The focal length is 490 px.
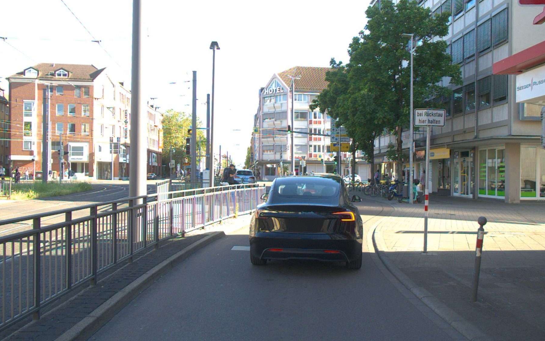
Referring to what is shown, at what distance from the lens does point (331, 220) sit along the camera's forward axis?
7.27 m

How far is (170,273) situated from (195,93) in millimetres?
19691

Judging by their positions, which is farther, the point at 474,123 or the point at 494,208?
the point at 474,123

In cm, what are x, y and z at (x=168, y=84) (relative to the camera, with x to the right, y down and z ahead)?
(-545, -431, 2573)

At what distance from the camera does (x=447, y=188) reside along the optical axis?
33.7 meters

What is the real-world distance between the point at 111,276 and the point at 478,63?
2807cm

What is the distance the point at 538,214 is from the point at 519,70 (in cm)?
1256

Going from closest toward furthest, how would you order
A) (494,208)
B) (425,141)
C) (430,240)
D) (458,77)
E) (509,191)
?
1. (430,240)
2. (494,208)
3. (509,191)
4. (458,77)
5. (425,141)

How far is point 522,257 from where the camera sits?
8.71 meters

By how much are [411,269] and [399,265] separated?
16.3 inches

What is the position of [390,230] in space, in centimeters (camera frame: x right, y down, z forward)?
(315, 153, 1301)

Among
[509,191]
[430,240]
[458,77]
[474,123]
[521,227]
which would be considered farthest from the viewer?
[458,77]

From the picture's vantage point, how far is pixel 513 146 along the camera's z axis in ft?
83.6

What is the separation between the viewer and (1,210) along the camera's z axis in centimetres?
1705

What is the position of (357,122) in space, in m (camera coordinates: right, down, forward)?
(5.10, -2.74, 29.19)

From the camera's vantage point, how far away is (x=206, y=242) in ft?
32.7

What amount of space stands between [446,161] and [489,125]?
8.75 metres

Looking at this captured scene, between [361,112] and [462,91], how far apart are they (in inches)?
308

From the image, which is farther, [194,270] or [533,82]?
[533,82]

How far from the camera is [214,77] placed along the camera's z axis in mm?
12847

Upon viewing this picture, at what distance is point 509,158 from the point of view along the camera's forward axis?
25560mm

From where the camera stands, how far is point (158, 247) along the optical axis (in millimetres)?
8815

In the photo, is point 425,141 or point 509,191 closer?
point 509,191
